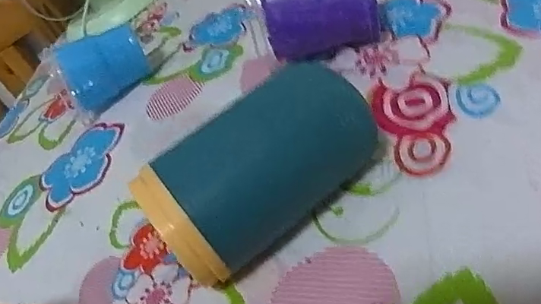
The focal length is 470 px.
With a horizontal ruler's zero at the left edge of the photo, which has the smaller reading, the blue cup at <100, 65> or the purple cup at <316, 7>?
A: the purple cup
B: the blue cup

B: the blue cup

Rotate the picture so its left edge becomes the top. Is the blue cup at <100, 65> now below or above the purple cup at <316, 7>?
A: below
B: above

B: above

